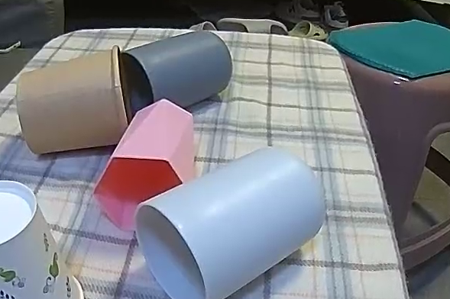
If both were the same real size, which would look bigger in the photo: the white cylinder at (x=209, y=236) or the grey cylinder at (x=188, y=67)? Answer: the white cylinder
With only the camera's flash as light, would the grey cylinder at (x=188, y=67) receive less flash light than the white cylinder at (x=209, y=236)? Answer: yes
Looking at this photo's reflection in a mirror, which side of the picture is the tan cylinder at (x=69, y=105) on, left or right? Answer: right
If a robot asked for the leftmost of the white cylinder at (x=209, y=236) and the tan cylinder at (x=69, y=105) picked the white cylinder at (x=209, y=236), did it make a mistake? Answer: yes
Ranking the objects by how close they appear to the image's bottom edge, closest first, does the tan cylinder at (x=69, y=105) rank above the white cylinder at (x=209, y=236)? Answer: no
